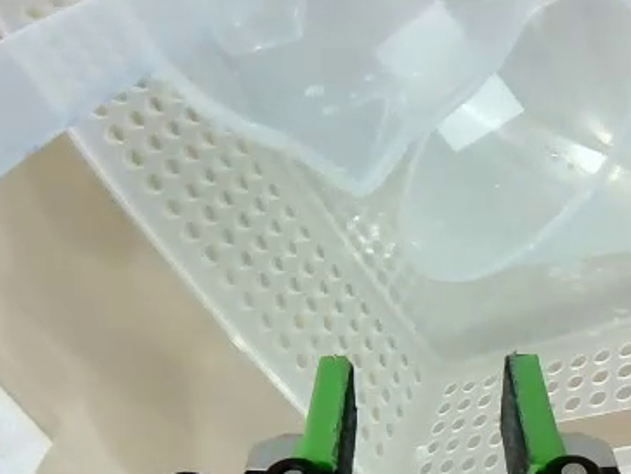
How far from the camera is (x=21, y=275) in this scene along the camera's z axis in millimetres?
482

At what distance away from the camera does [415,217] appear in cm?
27.7

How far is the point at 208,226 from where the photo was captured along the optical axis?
0.252 metres

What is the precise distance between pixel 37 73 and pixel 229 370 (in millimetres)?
295

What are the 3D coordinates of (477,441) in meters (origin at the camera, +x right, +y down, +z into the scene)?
(0.071, 0.093, 0.266)

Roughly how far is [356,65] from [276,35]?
3.7cm

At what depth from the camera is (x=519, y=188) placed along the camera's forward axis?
24.5 cm

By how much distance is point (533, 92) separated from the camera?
0.219m

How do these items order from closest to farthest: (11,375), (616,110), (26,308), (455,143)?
(616,110), (455,143), (26,308), (11,375)

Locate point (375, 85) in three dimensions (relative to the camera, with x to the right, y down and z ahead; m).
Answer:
(0.023, -0.061, 0.249)

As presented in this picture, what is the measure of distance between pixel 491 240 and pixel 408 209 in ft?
0.129

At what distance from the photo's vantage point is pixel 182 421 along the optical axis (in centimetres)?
49.7

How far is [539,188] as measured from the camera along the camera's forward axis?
0.789 ft

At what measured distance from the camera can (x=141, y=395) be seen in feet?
1.652

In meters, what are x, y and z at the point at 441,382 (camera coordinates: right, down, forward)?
(0.063, 0.075, 0.313)

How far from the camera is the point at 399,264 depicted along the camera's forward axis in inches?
11.70

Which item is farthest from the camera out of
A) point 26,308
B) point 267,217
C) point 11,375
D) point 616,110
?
point 11,375

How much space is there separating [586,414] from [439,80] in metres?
0.149

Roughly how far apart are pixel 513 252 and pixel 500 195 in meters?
0.029

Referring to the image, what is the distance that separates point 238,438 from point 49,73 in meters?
0.372

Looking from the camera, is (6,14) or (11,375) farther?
(11,375)

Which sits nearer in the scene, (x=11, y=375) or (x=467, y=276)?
(x=467, y=276)

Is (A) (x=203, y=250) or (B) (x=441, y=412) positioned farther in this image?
(B) (x=441, y=412)
